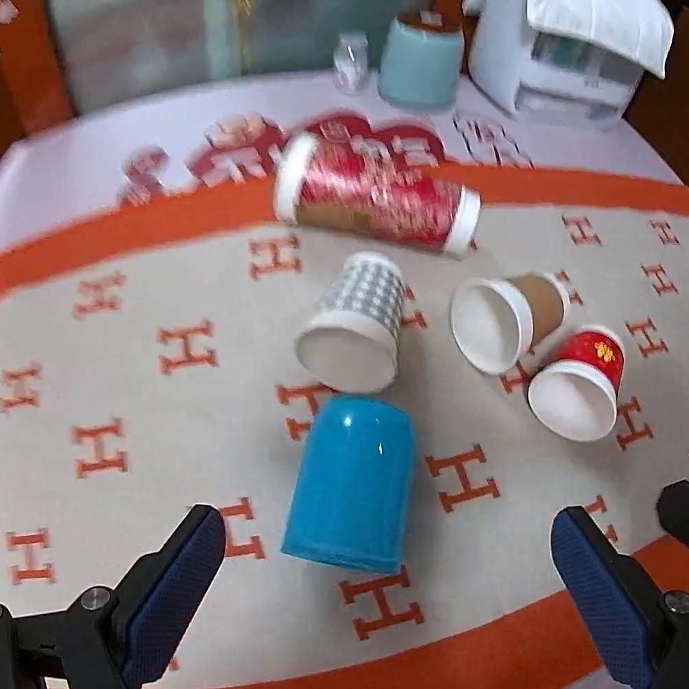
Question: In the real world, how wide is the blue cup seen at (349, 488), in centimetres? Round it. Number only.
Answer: 7

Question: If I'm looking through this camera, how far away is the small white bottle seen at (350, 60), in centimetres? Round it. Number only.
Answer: 47

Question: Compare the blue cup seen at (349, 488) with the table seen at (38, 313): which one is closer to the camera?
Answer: blue cup

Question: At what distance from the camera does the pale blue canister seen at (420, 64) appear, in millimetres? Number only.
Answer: 445

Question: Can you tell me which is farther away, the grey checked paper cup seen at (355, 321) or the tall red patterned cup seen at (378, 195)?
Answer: tall red patterned cup

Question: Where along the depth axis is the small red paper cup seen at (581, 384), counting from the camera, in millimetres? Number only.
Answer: 296

